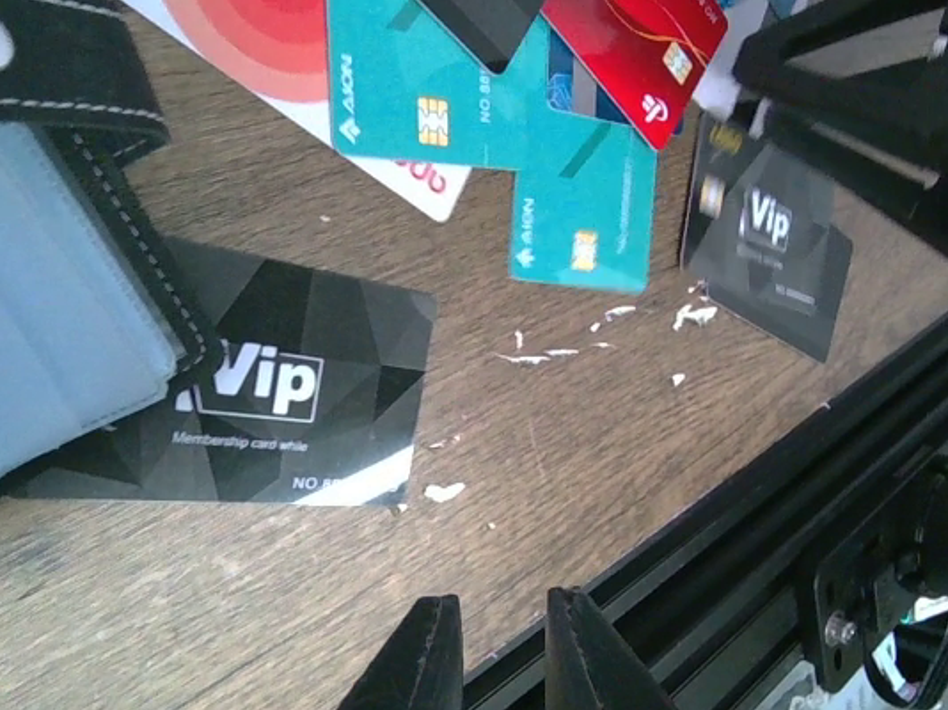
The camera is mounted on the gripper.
Q: To put the card holder at (15, 288) where the red card at (645, 22) is, should it go right or left in the photo?
a. left
b. right
A: b
Q: Which way — right or left — should the gripper move to back off from the black Vip card at (299, 394)?
a. left
b. right
A: b
Q: which way vertically in the image should the gripper go to back away from the red card at (645, 22), down or up?
a. up
b. down
A: b
Q: In terms of distance from the camera, is the red card at (645, 22) closer or farther than the card holder at (15, 288)?
a. closer
b. farther
A: b
Q: The red card at (645, 22) doesn't move. Which direction in the frame, up or down, does the black Vip card at (299, 394) have to travel to reach it?
a. down
b. up
A: b
Q: Image-space vertical direction needed to move the card holder at (15, 288) onto the red card at (645, 22): up or down?
a. down
b. up
A: b
